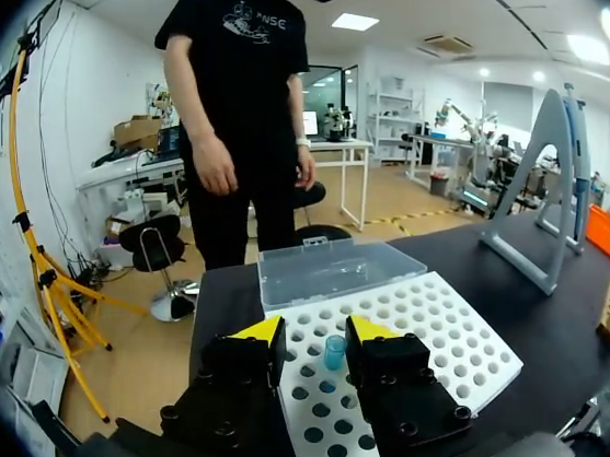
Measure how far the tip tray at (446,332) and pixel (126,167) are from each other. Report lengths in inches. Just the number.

69.3

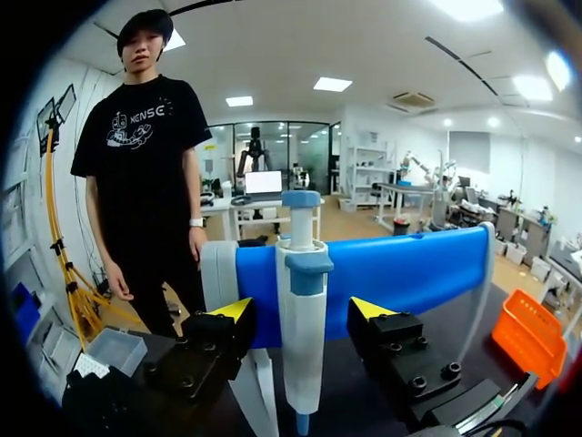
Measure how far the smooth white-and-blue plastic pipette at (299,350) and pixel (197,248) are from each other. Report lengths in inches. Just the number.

22.2

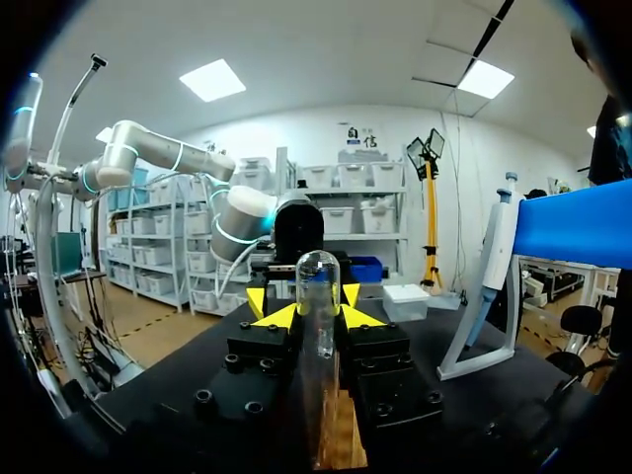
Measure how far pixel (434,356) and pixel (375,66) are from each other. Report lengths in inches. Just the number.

92.3

